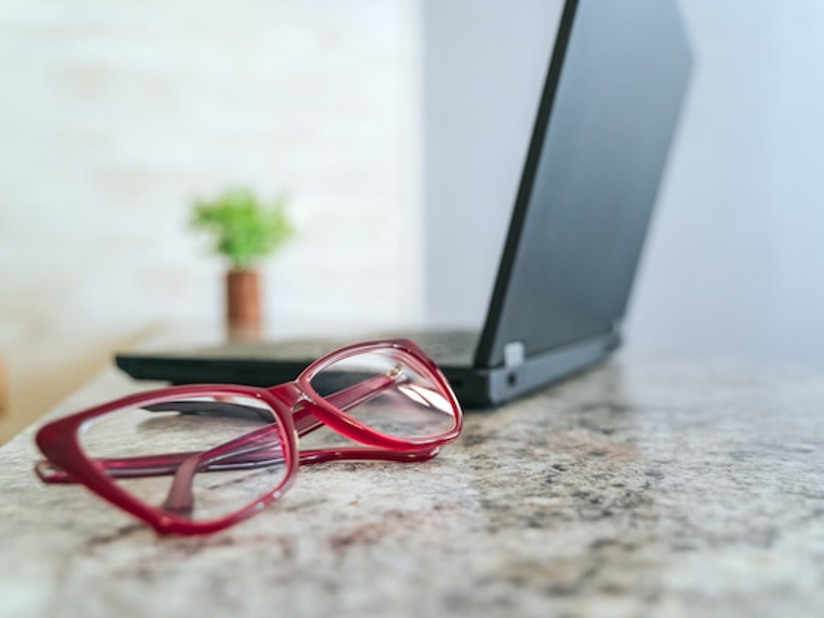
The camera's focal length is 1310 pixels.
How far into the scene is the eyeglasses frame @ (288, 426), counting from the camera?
0.399 meters

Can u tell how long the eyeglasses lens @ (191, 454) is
0.062 meters

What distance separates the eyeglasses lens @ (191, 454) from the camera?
0.404 meters

